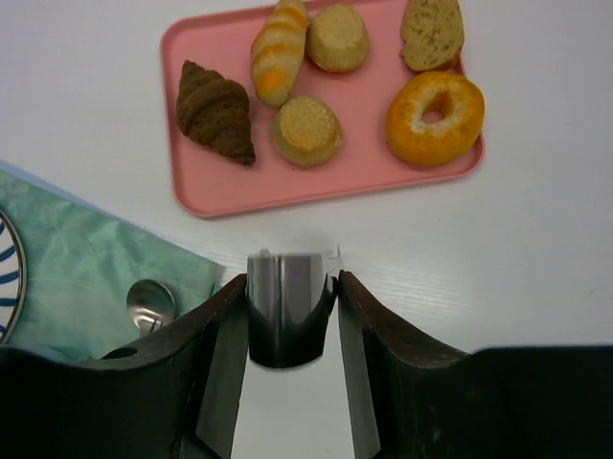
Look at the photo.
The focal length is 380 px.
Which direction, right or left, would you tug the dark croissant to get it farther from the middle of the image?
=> left
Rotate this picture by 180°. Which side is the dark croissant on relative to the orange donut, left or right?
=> right
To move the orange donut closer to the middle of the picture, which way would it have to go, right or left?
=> left
